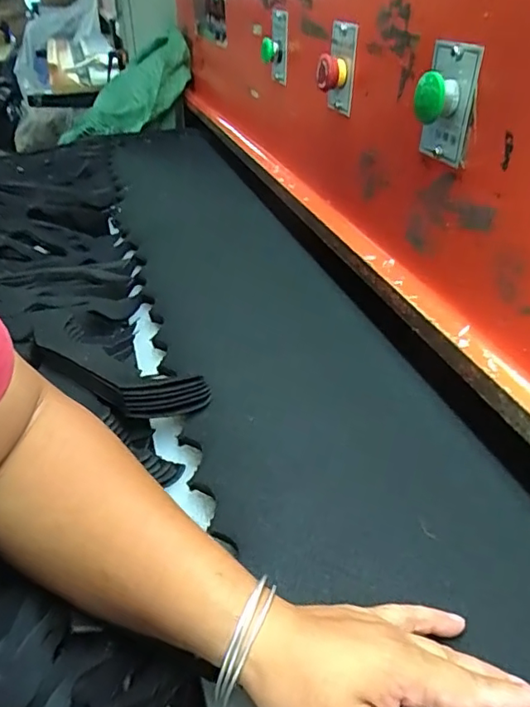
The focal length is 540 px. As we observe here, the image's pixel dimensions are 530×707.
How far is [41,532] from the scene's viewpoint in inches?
12.11

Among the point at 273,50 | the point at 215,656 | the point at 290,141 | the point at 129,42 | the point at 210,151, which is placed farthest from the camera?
the point at 129,42

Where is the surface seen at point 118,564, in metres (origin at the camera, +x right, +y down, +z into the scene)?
(-0.080, 0.116, 0.298)

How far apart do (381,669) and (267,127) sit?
2.928ft

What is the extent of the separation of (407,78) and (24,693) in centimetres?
55.7

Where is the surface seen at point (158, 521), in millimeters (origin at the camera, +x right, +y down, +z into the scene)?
(-61, 97, 312)

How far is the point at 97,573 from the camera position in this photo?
300 mm

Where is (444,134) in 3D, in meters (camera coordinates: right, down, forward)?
(0.153, -0.187, 0.462)

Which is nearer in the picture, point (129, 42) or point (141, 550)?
point (141, 550)

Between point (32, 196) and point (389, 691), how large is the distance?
801 mm

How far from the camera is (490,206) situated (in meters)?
0.433

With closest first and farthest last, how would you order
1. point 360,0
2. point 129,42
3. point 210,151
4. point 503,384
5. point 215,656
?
point 215,656, point 503,384, point 360,0, point 210,151, point 129,42

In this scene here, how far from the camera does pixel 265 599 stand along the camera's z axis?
29.6 cm

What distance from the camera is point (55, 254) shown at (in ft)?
2.563

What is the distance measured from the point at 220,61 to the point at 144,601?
1031 millimetres

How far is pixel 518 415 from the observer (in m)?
0.410

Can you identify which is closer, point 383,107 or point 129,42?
point 383,107

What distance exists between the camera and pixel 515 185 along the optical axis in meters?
0.405

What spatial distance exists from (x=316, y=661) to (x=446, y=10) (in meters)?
0.491

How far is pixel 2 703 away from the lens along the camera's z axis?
1.010ft

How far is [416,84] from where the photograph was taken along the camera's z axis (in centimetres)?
48.2

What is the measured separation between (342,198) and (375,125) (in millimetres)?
139

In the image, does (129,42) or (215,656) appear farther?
(129,42)
